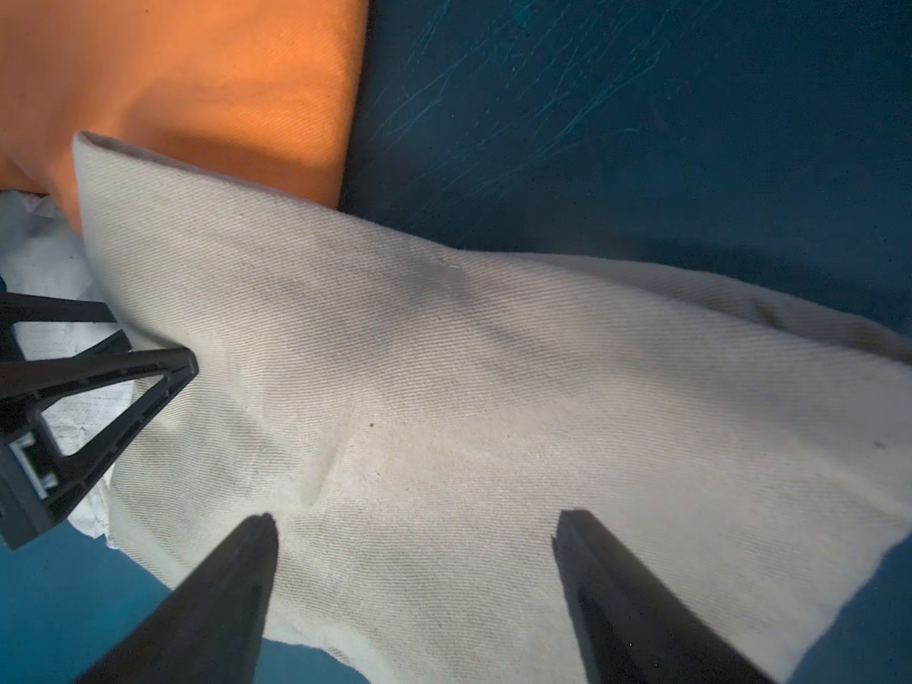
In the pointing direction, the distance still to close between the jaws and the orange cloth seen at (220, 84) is 137mm.
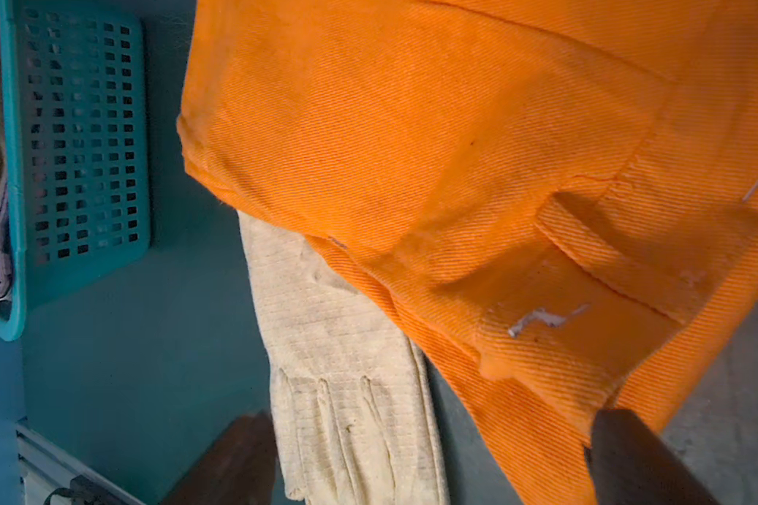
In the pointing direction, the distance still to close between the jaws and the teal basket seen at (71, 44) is 297mm.
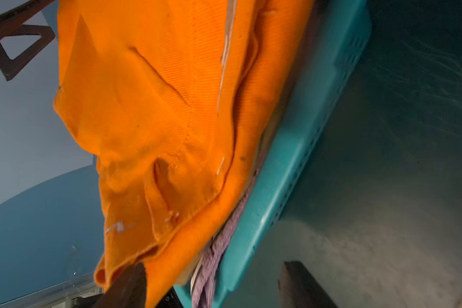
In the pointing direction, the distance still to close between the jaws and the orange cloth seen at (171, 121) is 102mm.
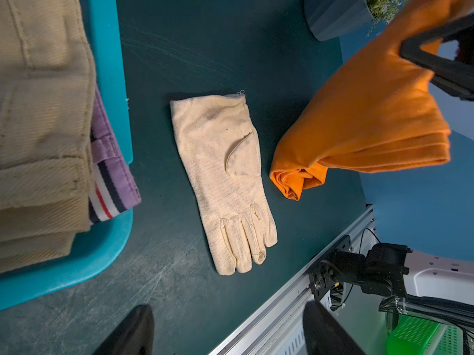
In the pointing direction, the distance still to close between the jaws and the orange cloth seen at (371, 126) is 188mm.
